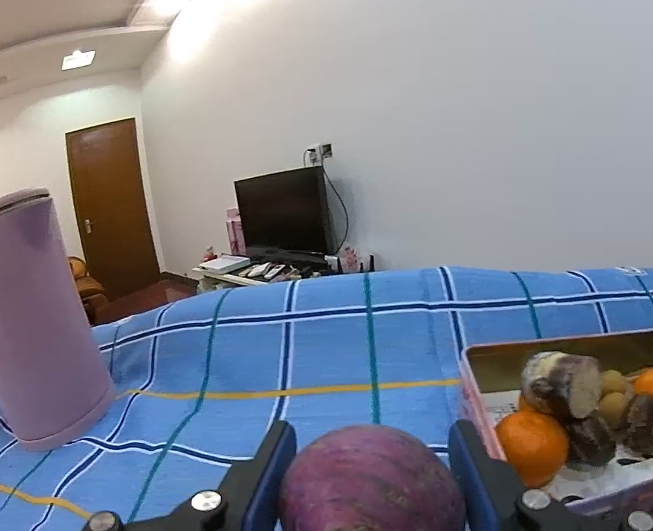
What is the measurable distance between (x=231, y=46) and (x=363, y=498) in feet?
9.292

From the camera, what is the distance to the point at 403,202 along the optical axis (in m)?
1.582

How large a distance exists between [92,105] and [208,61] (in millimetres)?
2091

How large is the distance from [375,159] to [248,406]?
1.506 meters

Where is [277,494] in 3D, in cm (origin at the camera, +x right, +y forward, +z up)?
(-1.5, 8.4, -6.0)

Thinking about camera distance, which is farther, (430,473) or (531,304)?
(531,304)

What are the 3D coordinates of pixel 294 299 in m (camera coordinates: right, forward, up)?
(-0.032, 0.369, -0.033)

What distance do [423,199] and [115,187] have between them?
3.776 m

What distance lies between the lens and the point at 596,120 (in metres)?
0.907

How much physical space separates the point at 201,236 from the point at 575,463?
335.1 cm

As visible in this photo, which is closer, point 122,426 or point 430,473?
point 430,473

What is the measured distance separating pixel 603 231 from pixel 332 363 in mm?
1143

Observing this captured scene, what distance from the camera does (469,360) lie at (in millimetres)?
243

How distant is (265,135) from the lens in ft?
7.173

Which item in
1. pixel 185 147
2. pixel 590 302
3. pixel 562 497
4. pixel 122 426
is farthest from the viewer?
pixel 185 147

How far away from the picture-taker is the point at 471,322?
31.6 centimetres

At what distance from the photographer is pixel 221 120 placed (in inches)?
100.03

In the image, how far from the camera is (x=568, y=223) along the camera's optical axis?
1072 mm

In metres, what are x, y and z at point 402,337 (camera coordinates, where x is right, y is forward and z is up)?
(0.067, 0.320, -0.063)

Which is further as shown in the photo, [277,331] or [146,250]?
[146,250]

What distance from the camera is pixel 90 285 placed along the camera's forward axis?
2897 mm

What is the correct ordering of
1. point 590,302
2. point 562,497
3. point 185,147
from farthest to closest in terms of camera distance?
point 185,147, point 590,302, point 562,497

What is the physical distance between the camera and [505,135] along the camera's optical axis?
1.172 metres
